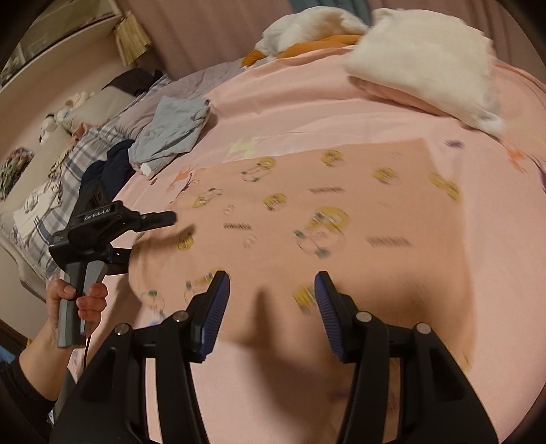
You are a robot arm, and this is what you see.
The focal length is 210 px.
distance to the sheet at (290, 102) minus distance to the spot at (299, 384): 29.0 centimeters
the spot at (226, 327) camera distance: 16.1 centimeters
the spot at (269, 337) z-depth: 14.1 centimeters
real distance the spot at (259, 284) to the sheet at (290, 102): 39.6 centimeters
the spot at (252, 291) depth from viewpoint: 16.8 centimeters
